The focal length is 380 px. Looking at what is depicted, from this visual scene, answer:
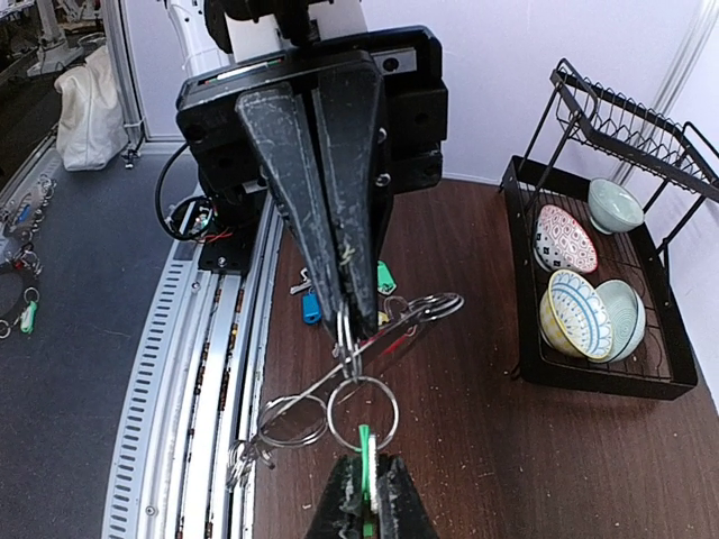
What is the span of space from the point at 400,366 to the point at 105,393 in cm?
34.4

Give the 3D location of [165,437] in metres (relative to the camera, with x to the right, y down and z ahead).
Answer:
(-0.206, 0.178, 0.332)

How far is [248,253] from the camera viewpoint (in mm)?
486

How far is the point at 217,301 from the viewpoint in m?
0.448

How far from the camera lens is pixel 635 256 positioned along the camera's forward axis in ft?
1.885

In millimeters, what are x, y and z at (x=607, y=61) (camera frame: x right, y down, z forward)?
(444, -373, 529)

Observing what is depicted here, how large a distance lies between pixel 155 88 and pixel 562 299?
73.9cm

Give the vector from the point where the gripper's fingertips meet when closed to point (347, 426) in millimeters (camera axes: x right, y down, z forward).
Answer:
(-19, 112, 281)

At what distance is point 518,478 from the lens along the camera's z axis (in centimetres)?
35.1

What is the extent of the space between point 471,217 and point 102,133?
0.649m

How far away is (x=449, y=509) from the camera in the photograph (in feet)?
1.073

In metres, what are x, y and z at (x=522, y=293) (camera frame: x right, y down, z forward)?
(0.206, 0.036, 0.466)

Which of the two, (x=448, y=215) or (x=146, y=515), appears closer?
(x=146, y=515)

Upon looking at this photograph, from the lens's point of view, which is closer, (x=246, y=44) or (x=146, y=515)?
(x=246, y=44)

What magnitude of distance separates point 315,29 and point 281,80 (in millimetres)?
32

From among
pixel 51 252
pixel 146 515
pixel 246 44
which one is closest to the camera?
pixel 246 44

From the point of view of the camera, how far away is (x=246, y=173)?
14.8 cm

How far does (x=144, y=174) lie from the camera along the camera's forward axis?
57.0 cm

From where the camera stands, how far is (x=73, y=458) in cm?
28.9

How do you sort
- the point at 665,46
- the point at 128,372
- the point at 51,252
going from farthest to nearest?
the point at 665,46 > the point at 51,252 > the point at 128,372

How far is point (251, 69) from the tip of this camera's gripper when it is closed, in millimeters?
135

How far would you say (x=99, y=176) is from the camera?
0.556 metres

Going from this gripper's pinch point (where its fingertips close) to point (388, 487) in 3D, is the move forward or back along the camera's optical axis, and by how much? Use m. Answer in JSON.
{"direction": "back", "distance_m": 0.018}

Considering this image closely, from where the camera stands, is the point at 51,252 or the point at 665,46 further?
the point at 665,46

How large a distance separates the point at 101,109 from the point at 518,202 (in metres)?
0.707

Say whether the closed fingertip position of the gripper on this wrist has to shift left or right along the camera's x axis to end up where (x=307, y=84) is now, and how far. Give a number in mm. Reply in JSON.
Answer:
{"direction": "left", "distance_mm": 20}

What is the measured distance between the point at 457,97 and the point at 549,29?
20.8cm
